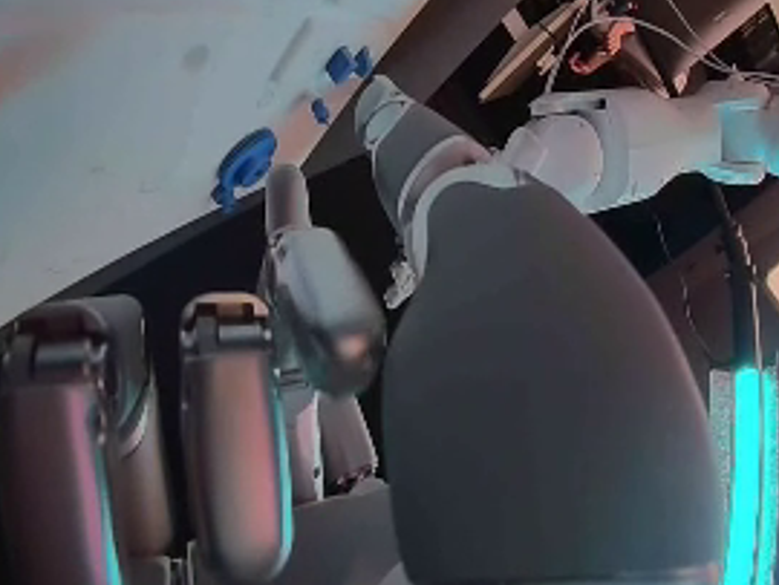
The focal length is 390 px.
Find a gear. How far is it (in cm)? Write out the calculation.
Position in the image: (240, 177)
Opposite edges: (212, 198), (273, 136)
Apparent size = √((273 - 212)² + (198 - 136)²) = 87 px
Actual size ≈ 7.3 cm
Depth = focal length × actual size / apparent size = 390 × 7.3 / 87 = 32.7 cm
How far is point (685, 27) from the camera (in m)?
1.08
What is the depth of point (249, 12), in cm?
19.0
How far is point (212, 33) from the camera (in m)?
0.18
